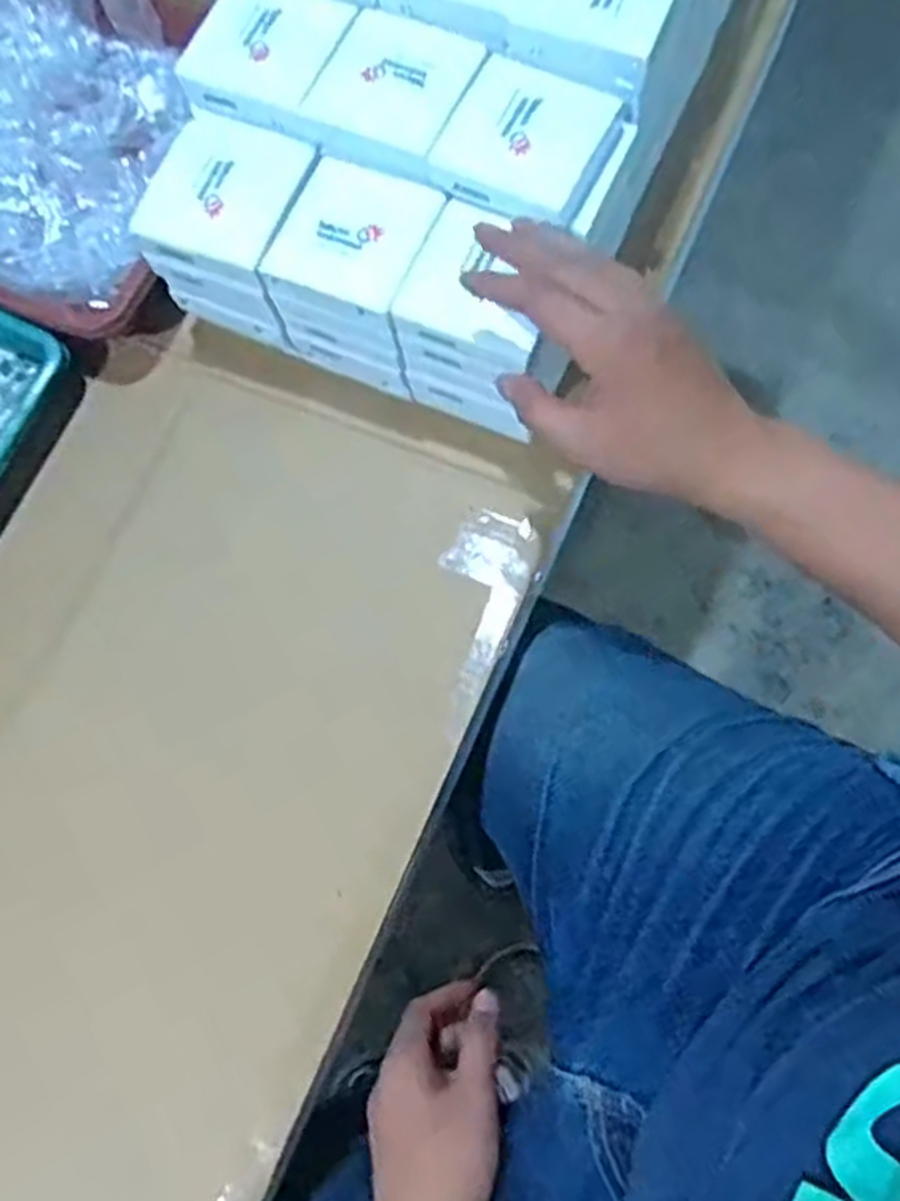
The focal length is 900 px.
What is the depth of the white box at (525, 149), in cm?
52.5
